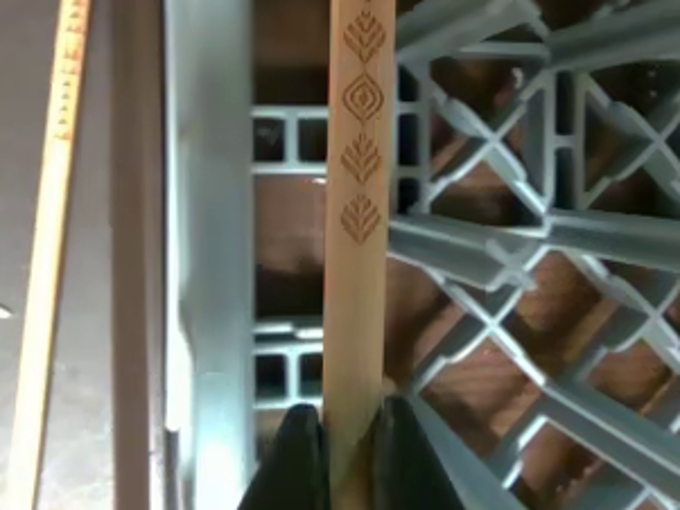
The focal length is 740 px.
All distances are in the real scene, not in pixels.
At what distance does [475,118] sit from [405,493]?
0.505 ft

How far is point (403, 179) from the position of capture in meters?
0.213

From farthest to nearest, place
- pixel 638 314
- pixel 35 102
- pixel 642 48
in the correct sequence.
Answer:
pixel 638 314, pixel 35 102, pixel 642 48

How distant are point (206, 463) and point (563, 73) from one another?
0.159 m

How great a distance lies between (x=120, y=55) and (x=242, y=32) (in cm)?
9.9

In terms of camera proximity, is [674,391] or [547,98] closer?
[547,98]

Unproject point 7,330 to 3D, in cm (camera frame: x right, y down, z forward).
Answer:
(-9.4, 2.1, 20.8)

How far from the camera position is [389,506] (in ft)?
0.227

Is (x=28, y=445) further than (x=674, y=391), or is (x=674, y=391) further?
(x=674, y=391)

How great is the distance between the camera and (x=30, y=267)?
207 mm

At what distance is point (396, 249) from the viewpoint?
0.191 m

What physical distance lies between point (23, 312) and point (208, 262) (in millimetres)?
112

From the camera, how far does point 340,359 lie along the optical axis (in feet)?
0.291

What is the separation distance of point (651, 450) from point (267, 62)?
0.146 m

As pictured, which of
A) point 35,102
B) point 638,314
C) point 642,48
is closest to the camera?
point 642,48

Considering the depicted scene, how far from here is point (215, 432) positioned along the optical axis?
12.5 cm

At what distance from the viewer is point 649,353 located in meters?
0.252

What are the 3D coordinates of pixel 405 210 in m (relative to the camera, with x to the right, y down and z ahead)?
(0.019, -0.013, 0.213)

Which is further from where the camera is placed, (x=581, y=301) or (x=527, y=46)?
(x=581, y=301)

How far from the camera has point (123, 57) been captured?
204 millimetres

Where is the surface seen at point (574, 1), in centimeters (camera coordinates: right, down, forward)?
(7.3, -7.9, 22.1)

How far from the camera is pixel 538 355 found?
24.5 centimetres

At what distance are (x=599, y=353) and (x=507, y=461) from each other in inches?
1.72
